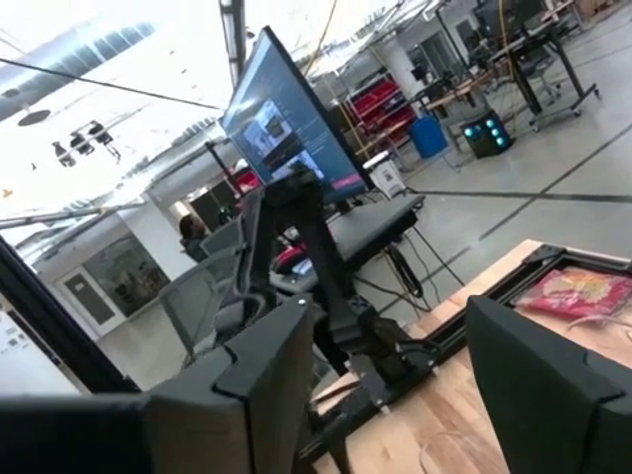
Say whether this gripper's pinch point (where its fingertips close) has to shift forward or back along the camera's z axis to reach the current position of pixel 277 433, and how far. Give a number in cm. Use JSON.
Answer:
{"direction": "back", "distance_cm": 3.3}

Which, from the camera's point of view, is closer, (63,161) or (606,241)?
(606,241)

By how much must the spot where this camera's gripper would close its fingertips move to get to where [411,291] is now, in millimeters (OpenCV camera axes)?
(369, 202, 1600)

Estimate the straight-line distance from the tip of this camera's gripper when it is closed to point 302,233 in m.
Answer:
0.60

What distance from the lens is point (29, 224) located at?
4384 mm

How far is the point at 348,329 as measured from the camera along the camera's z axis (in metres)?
0.70

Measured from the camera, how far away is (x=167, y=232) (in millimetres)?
4834

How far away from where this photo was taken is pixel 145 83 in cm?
440.6

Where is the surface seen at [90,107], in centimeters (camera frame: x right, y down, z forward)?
(-220.0, -127.2, 438.0)

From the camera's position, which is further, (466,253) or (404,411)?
(466,253)

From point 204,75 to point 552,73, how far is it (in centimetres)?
439.4

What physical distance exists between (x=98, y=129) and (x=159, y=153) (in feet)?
1.96

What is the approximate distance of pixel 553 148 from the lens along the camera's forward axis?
392.3 centimetres

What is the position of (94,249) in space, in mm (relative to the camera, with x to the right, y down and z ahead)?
(-2288, 130, 4633)

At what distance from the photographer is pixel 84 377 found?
635 mm

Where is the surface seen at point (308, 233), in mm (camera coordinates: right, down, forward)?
(-10, -5, 700)

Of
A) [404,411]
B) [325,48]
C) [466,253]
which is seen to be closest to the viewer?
[404,411]

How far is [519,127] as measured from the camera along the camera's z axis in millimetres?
5066

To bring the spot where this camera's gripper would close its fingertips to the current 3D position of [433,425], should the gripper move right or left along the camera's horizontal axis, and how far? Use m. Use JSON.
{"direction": "right", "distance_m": 0.152}

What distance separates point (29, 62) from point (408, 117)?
389.4cm

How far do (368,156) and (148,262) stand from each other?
2872 mm

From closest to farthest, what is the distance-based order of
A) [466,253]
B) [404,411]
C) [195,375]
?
[195,375] → [404,411] → [466,253]

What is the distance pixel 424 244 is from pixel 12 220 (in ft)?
12.79

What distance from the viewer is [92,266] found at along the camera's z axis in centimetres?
464.1

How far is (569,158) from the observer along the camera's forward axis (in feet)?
11.45

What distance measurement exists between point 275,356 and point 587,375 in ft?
0.16

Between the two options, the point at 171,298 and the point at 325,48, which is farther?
the point at 325,48
